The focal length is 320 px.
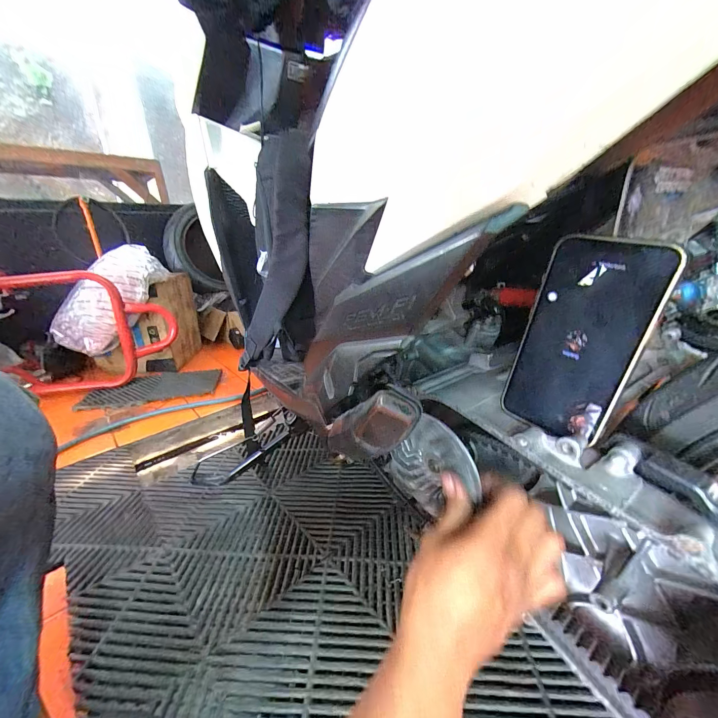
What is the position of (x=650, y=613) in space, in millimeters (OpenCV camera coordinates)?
(222, 195, 243)

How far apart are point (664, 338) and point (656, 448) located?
0.420ft

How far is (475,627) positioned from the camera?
0.201 metres

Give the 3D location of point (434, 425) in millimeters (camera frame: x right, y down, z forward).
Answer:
(68, 59, 287)

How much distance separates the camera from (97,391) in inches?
40.34

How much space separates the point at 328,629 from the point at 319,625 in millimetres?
14

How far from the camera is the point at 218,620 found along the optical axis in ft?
1.523

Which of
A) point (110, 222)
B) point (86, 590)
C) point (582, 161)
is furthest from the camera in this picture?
point (110, 222)

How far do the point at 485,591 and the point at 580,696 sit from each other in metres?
0.349

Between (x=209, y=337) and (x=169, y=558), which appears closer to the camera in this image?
(x=169, y=558)

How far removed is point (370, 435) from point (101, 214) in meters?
1.773

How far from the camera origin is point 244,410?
0.666 metres

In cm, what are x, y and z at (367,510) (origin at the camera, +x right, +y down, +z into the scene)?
(1.7, 30.1, 63.3)

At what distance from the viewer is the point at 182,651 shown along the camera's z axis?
1.395 feet

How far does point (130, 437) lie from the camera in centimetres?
86.0

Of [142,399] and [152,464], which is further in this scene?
[142,399]

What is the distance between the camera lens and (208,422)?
0.954 metres

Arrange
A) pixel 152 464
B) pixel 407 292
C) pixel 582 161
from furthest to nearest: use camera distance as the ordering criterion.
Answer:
pixel 152 464 > pixel 407 292 > pixel 582 161

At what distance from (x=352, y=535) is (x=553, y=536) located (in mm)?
421

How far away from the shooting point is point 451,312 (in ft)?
1.463

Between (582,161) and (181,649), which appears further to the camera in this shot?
(181,649)

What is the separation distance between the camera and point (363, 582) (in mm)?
503

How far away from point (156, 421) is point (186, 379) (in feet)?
0.891
